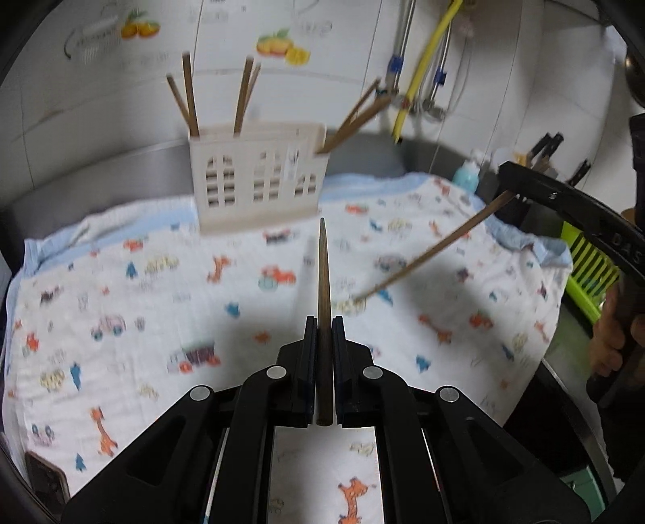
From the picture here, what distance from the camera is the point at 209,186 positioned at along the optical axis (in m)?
0.279

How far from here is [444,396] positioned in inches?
2.51

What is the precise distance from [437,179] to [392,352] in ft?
1.617

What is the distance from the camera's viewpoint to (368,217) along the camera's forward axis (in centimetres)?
42.9

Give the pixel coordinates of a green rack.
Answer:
(589, 270)

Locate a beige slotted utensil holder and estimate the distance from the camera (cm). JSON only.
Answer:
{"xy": [258, 181], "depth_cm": 30.5}

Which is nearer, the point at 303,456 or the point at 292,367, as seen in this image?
the point at 292,367

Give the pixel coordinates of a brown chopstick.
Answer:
[323,278]

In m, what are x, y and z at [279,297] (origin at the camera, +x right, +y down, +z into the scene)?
(-0.051, 0.040, 0.271)

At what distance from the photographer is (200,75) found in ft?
0.876

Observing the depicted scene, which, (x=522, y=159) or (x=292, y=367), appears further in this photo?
(x=522, y=159)

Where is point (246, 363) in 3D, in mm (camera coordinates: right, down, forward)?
(-73, 95, 207)

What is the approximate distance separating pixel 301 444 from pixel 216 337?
128 millimetres

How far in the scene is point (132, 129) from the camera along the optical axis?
258 millimetres

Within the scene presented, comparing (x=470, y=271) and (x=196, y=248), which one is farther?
(x=470, y=271)

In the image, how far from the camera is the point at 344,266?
32.5 cm

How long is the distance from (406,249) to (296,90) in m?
0.339

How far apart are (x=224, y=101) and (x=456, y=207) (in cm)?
55.1

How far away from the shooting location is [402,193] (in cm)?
53.9

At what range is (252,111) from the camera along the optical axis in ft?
1.173
